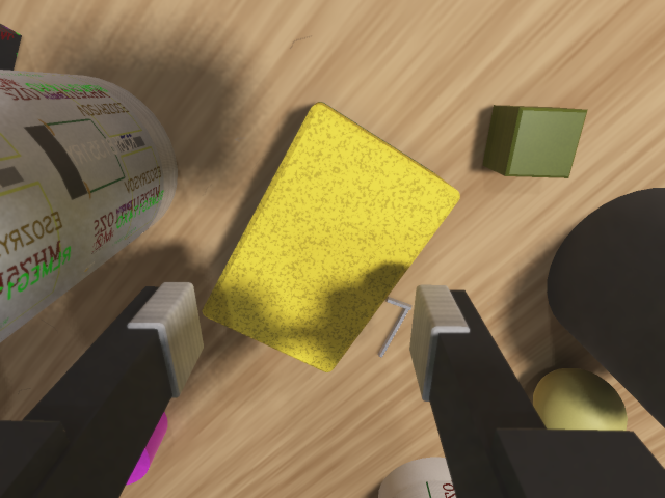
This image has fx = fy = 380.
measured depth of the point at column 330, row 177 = 12.9 cm
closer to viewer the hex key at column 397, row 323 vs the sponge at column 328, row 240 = the sponge
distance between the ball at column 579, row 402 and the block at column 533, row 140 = 12.5 cm
